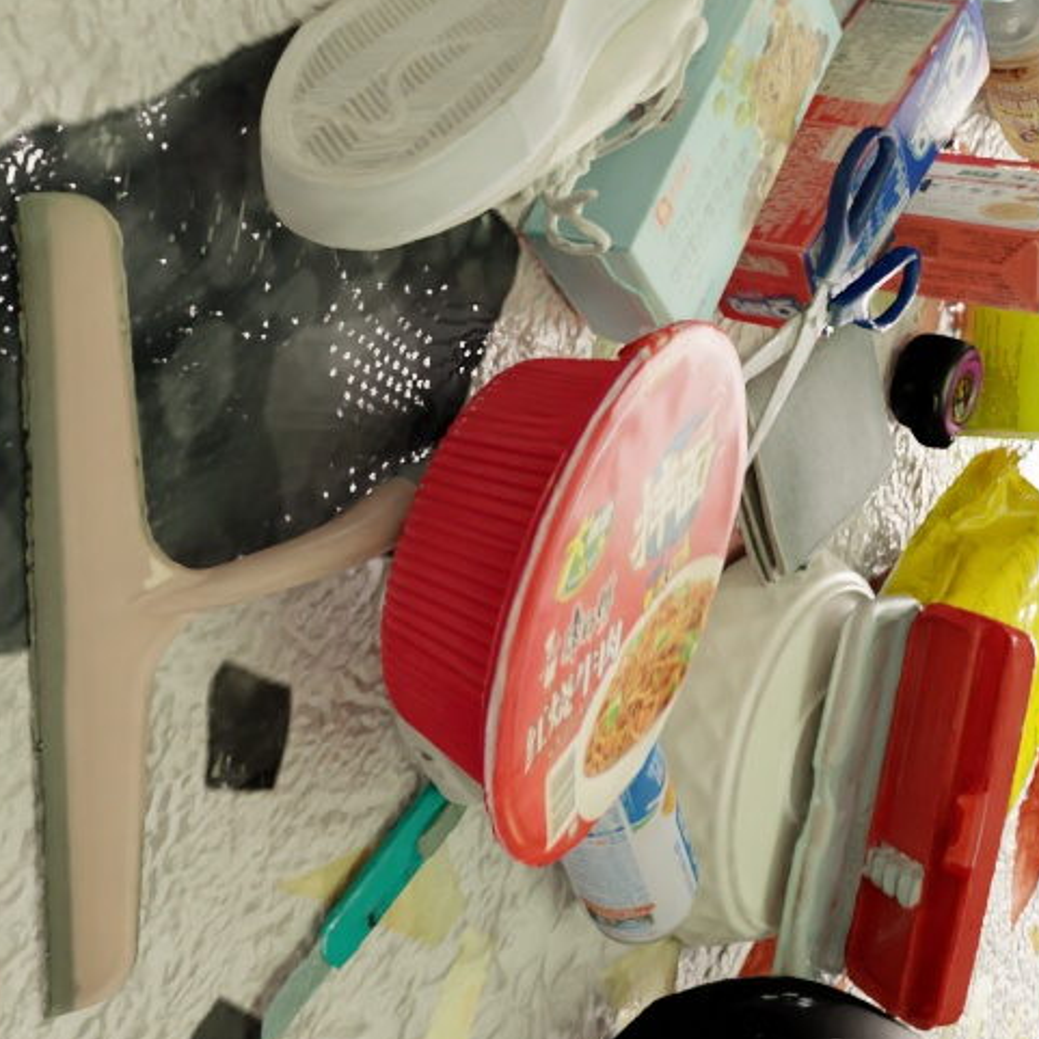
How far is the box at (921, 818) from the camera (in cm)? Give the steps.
Opposite edges: (952, 607), (872, 1002)
True span ≈ 19.6 cm
Span in the image = √((952 − 872)² + (1002 − 607)²) = 403 px
Focal length ≈ 1980 px
Distance = focal length × true span / span in the image = 1980 × 19.6 / 403 = 96.3 cm
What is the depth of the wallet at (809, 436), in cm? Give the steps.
Opposite edges: (859, 324), (768, 579)
True span ≈ 13.0 cm
Span in the image = √((859 − 768)² + (579 − 324)²) = 271 px
Distance = focal length × true span / span in the image = 1980 × 13.0 / 271 = 95.0 cm
